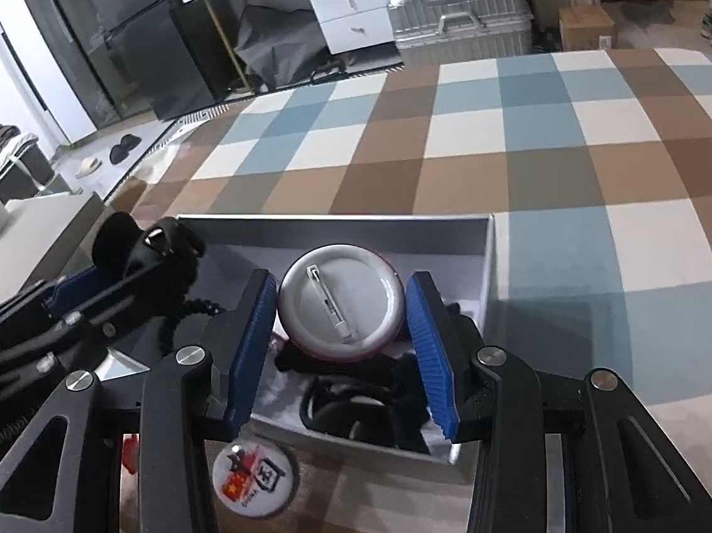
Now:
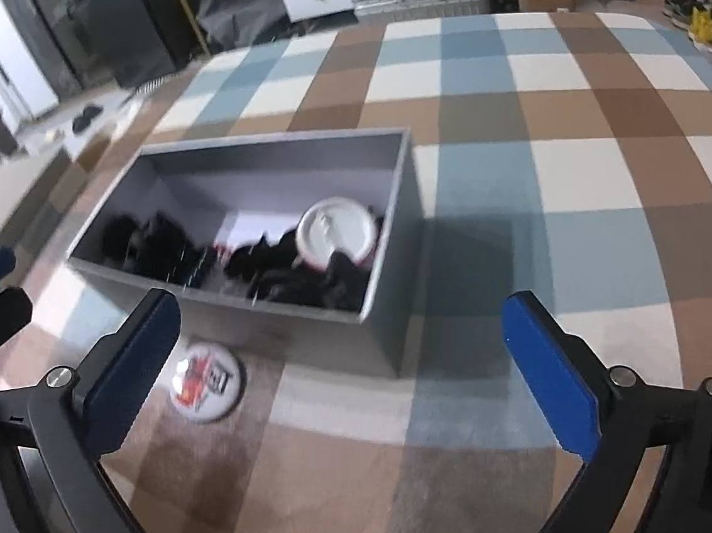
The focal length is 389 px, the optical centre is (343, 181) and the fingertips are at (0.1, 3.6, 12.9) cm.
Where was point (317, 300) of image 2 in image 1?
[384, 410]
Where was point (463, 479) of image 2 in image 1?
out of view
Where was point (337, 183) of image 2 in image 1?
[410, 268]
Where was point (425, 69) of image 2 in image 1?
[485, 118]
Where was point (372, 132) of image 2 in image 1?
[456, 216]
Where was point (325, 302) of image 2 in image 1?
[393, 414]
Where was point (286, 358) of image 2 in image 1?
[346, 461]
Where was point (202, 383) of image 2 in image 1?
[249, 478]
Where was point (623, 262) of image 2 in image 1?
[701, 344]
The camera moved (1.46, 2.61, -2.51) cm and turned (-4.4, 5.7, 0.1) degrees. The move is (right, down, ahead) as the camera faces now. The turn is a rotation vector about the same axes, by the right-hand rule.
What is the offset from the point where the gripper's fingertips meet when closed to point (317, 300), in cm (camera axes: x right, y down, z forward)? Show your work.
In image 1: (384, 410)
Lens distortion: too large to triangulate
Estimated depth ≈ 15.3 cm
Right of the camera = (x − centre x) × depth / focal length = (317 − 343) × 15.3 / 389 = -1.0 cm
Down from the camera = (y − centre y) × depth / focal length = (300 − 181) × 15.3 / 389 = 4.7 cm
Offset = (right, down, depth) − fingertips = (-1.0, 4.7, 15.3) − (0.1, 3.6, 12.9) = (-1.1, 1.1, 2.4) cm
Between the fingers? no
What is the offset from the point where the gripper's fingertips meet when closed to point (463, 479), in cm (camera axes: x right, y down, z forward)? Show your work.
In image 1: out of view, so can't triangulate
Estimated depth ≈ 11.5 cm
Right of the camera ≈ 4.8 cm
Down from the camera ≈ 11.8 cm
Offset = (right, down, depth) − fingertips = (4.8, 11.8, 11.5) − (0.1, 3.6, 12.9) = (4.7, 8.2, -1.4) cm
Between the fingers? no
